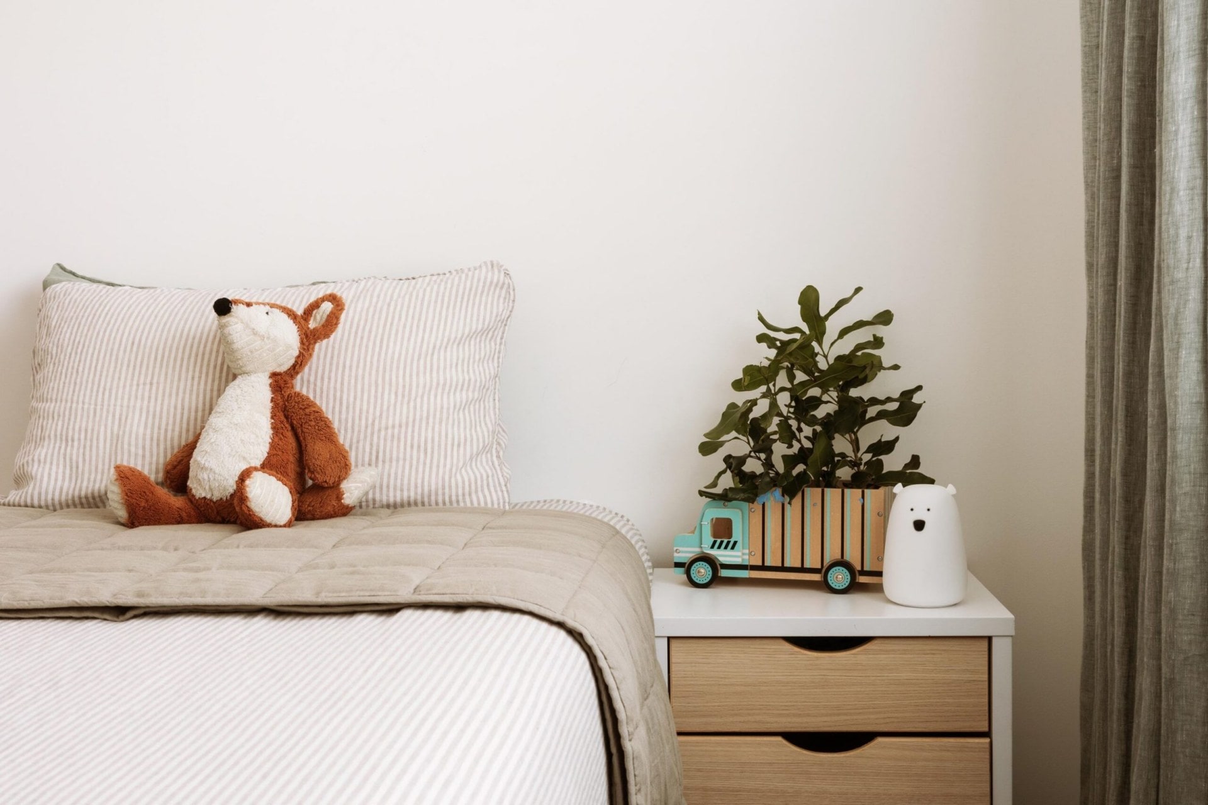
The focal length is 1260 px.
The estimated depth of the potted plant from the camera is 1.63 m.
At full length, the white tabletop measures close to 0.43 m.
The potted plant measures 0.29 m across.
Lengthwise, the wooden drawer at column 831, row 685 comes in at around 0.37 m.
Based on the photo, the length of the wooden toy truck is estimated at 0.27 m.
